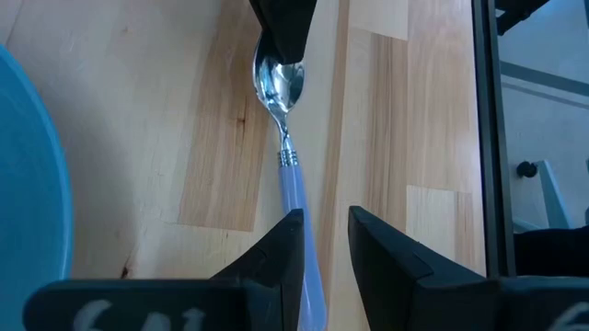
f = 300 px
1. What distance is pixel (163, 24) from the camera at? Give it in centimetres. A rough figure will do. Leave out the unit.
17
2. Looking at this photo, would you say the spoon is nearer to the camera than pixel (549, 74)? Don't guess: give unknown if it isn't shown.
yes
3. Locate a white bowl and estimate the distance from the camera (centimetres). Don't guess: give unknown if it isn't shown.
unknown
